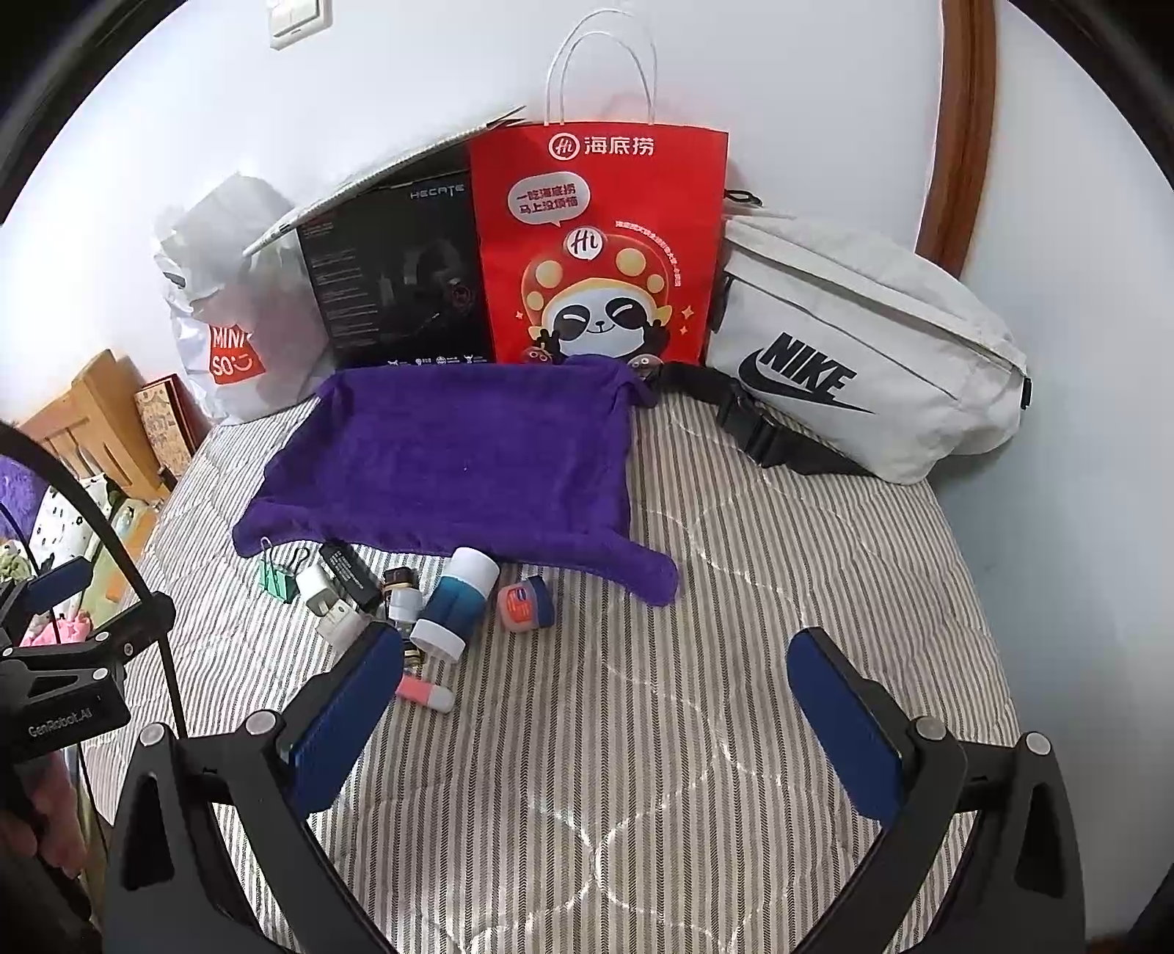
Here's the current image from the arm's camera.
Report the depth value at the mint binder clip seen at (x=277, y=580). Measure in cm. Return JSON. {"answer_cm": 30.4}
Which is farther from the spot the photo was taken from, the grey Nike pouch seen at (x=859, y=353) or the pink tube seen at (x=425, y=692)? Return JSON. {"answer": "grey Nike pouch"}
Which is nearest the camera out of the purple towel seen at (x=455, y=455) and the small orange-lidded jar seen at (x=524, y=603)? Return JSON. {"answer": "small orange-lidded jar"}
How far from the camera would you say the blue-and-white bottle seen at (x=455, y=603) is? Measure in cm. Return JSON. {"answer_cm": 27.9}
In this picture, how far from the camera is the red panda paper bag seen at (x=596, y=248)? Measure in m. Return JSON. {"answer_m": 0.378}
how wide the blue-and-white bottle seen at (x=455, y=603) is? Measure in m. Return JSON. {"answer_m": 0.039}
